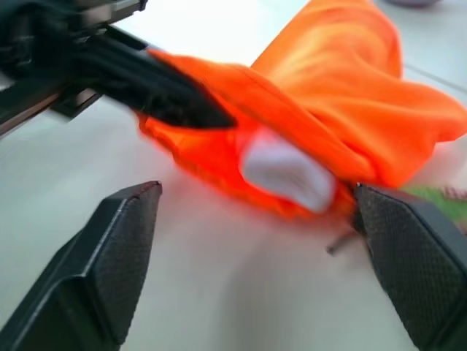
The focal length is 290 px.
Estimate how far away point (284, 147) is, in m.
0.116
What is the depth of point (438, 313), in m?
0.061
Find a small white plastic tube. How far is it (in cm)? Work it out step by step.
Pixel: (285, 173)
Endpoints: (245, 148), (331, 202)
Apparent span = √((331 - 245)² + (202 - 148)²) = 102 px
Physical span ≈ 4.4 cm
Distance from the camera = focal length × physical span / apparent span = 290 × 4.4 / 102 = 12.5 cm
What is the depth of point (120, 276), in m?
0.067
